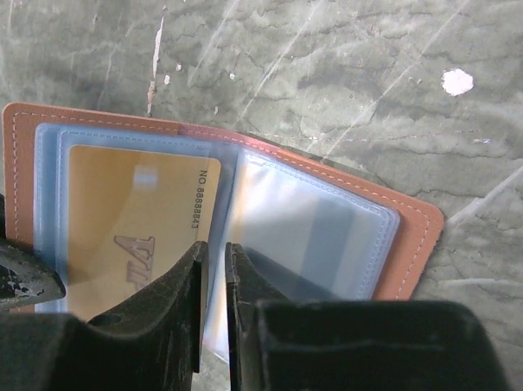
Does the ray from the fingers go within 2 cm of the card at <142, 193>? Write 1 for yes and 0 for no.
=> 0
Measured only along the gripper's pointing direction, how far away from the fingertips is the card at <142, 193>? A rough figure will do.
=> 1 cm
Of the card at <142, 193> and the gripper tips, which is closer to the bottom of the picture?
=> the gripper tips
